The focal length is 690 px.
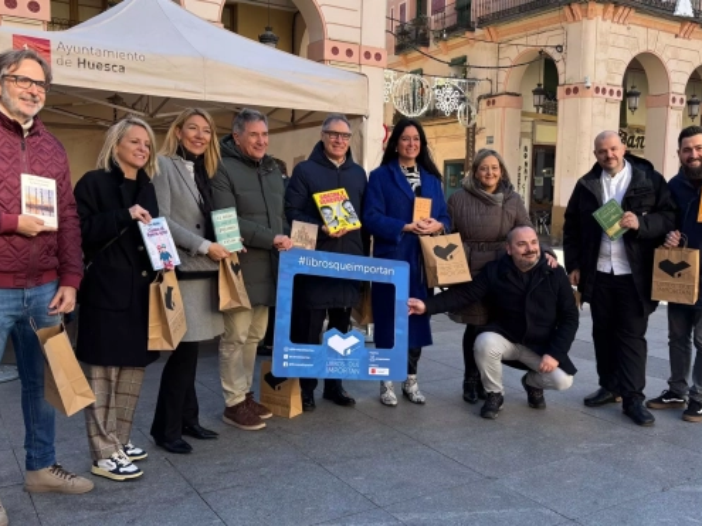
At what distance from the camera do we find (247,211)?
13.8ft

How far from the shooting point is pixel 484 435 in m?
4.30

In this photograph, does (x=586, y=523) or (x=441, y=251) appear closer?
(x=586, y=523)

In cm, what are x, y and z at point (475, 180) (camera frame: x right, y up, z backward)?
(88, 58, -478)

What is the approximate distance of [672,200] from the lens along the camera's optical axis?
462 centimetres

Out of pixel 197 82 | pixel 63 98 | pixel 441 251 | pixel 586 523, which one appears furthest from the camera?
pixel 63 98

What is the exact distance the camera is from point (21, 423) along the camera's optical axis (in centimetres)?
446

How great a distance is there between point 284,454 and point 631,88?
21446mm

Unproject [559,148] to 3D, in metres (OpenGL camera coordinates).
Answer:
(5.81, 3.20, -18.86)

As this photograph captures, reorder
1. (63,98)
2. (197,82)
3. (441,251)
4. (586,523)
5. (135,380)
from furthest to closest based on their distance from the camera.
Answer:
(63,98)
(197,82)
(441,251)
(135,380)
(586,523)

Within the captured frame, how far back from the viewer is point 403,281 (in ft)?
14.5

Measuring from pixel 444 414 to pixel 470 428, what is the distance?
313mm

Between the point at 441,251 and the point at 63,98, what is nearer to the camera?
the point at 441,251

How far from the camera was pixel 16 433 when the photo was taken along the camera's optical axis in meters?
4.30

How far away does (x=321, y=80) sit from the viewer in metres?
5.93

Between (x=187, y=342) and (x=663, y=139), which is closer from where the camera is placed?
(x=187, y=342)

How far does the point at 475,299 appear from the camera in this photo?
4688mm

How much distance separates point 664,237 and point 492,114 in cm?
1713

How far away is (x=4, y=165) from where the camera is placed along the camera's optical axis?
2940mm

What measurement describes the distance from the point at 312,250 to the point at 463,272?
1028mm

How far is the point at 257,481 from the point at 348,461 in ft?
1.79

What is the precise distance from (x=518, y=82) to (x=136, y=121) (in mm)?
18971

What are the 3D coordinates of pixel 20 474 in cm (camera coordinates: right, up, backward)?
(-172, -110, -367)
